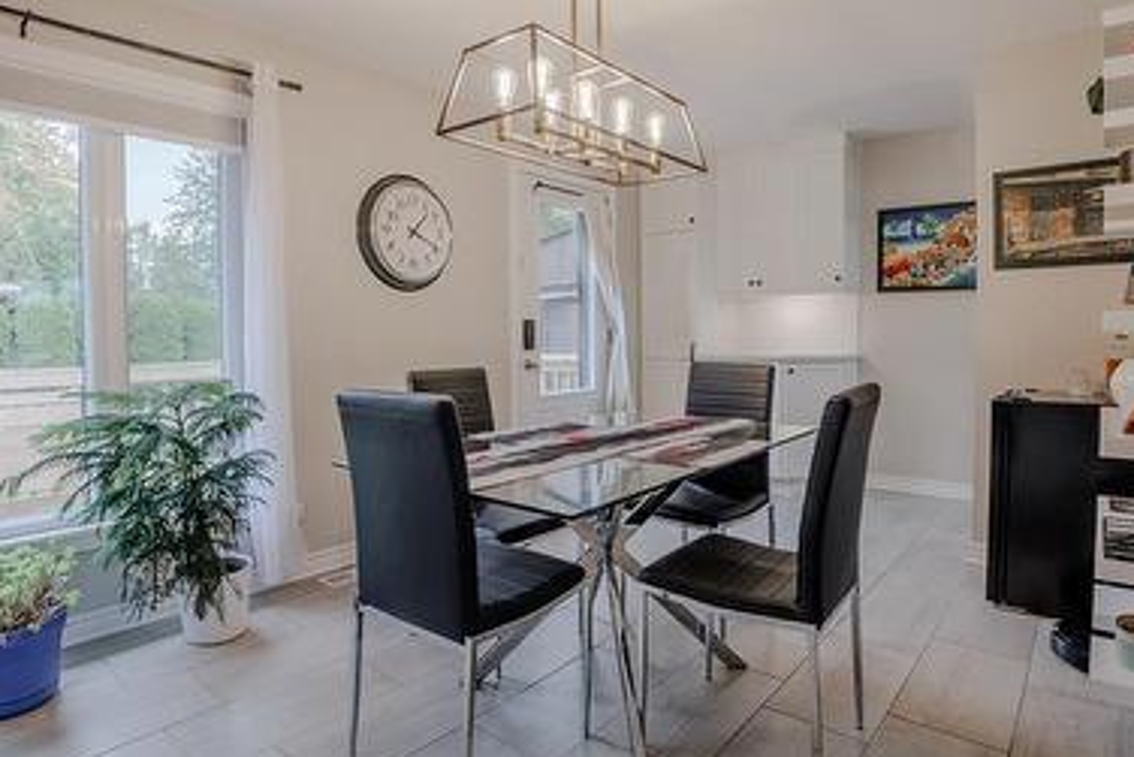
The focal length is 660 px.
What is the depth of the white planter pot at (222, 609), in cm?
249.6
